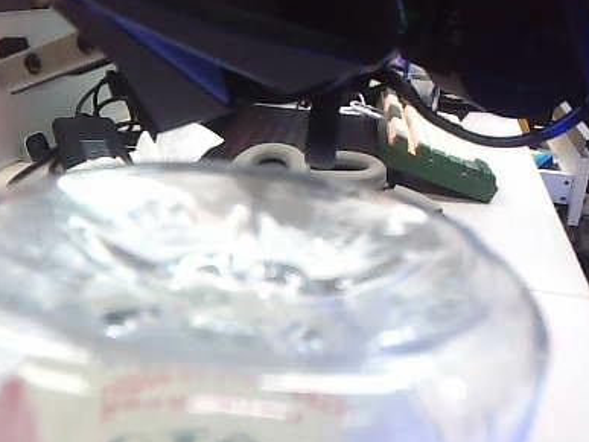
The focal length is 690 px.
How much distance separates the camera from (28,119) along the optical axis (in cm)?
79.2

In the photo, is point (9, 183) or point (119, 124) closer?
point (9, 183)

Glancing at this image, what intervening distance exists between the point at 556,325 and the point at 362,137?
34.4 cm

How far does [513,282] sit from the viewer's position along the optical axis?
52.9 cm

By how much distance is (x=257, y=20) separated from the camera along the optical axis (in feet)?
0.460

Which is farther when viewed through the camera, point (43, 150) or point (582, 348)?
point (43, 150)

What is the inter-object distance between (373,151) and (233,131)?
0.153m

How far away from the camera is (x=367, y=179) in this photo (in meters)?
0.680

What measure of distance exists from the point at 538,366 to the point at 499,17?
9.94 inches

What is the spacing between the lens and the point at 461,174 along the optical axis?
73.6 centimetres

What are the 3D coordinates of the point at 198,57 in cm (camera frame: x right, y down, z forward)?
(-2.1, -3.5, 14.9)

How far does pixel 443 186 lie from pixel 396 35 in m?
0.606

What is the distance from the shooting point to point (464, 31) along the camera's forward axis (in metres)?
0.251

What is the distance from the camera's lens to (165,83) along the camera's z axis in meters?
0.159

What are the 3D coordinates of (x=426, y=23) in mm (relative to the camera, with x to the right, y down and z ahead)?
(48, -71, 253)

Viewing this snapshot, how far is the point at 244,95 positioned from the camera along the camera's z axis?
6.76 inches

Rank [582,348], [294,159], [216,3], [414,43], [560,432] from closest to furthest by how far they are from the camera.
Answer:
1. [216,3]
2. [414,43]
3. [560,432]
4. [582,348]
5. [294,159]

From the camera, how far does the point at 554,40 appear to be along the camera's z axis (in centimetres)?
24.9

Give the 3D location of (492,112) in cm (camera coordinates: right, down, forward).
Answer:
(7.4, -4.0, 26.0)

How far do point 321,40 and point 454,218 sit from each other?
0.562 m

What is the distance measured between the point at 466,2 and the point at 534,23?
0.025 m

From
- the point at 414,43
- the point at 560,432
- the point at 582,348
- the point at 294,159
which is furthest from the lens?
the point at 294,159
